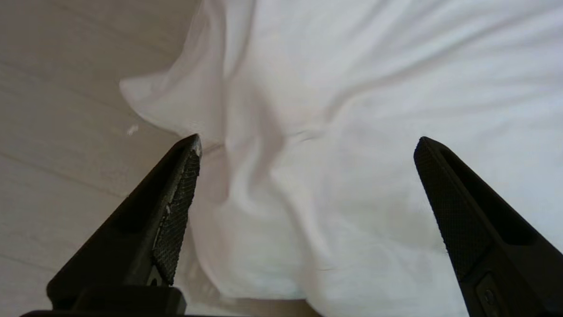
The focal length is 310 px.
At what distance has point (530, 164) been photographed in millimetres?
294

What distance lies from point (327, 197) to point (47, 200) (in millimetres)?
699

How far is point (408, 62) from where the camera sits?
27.3 cm

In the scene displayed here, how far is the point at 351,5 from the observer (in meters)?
0.263

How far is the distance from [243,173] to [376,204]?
126mm

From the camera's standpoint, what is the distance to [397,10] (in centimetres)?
27.4

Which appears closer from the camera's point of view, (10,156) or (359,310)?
(359,310)

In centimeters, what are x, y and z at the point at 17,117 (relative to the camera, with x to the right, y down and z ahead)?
(-59.8, -9.4, 69.5)

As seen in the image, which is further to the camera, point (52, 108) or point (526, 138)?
point (52, 108)

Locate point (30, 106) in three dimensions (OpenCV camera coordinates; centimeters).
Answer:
(-57.8, -12.0, 70.5)

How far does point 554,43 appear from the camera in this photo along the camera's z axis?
0.315m

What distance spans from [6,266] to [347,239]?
0.741 m

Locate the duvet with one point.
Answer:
[357,103]

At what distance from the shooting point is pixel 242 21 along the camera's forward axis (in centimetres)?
24.8

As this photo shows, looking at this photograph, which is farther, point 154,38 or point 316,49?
point 154,38

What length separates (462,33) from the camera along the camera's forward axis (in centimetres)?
28.4

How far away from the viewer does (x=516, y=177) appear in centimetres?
29.3

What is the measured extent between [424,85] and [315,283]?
0.785 ft
